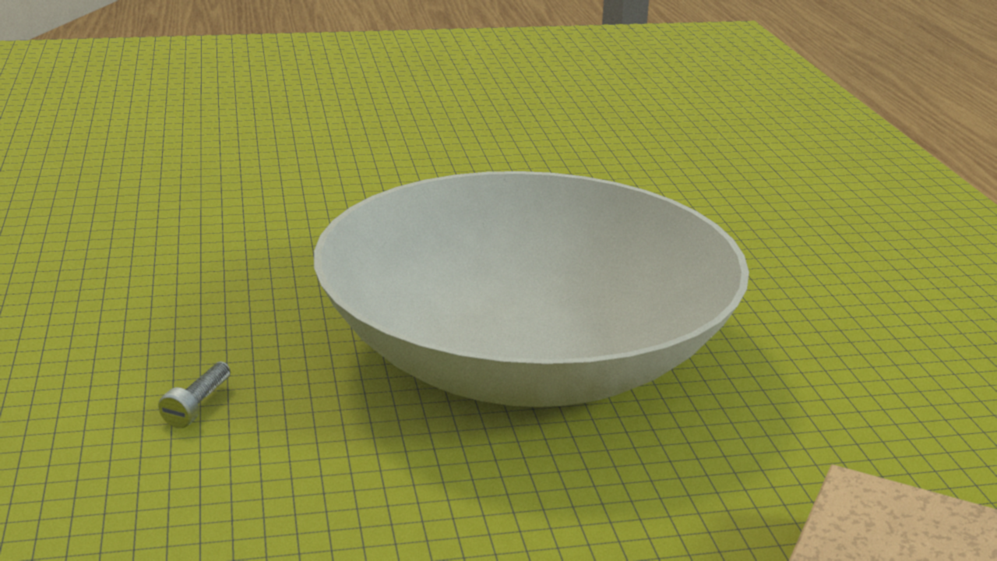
Of the bowl at column 530, row 284 and the bolt at column 188, row 400, the one with the larger depth is the bowl.
Along the camera's viewing axis, point column 329, row 11 is 4183mm out.
Ranking point column 163, row 153 and point column 921, row 45 by depth, the farther comes out as point column 921, row 45.
Measured from the camera, point column 468, row 73 is 924mm away.
The estimated depth of point column 582, row 347 from the camera is 575mm.
From the lens, point column 431, row 513 is about 473mm away.
In camera coordinates, point column 455, row 238 has a depth of 624mm.
The bolt at column 188, row 400 lies at a distance from the bowl at column 530, row 284 of about 181mm.
